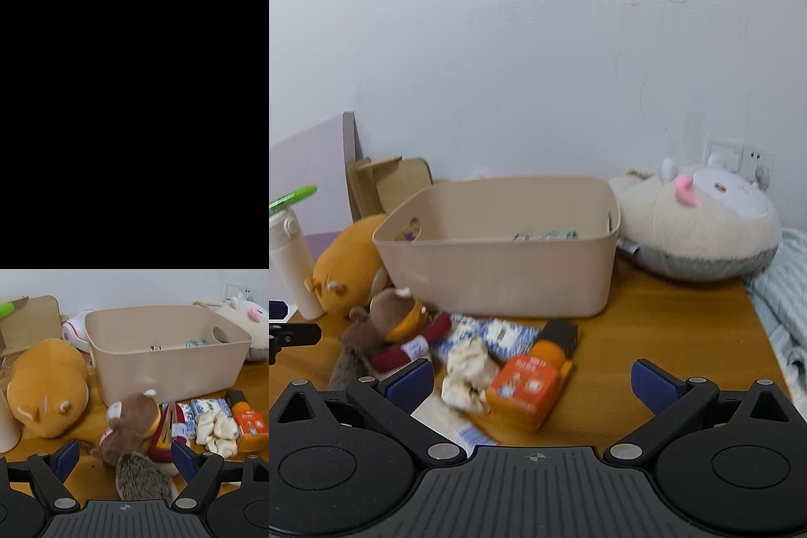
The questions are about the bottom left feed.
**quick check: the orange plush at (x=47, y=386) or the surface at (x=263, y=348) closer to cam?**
orange plush at (x=47, y=386)

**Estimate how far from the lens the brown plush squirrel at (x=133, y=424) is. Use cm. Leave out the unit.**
25.2

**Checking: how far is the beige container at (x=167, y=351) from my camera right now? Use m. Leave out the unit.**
0.262

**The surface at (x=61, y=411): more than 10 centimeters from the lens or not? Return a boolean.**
True

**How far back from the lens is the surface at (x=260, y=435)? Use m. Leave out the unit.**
0.258

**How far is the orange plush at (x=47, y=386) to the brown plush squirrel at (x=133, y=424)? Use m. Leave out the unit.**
0.118

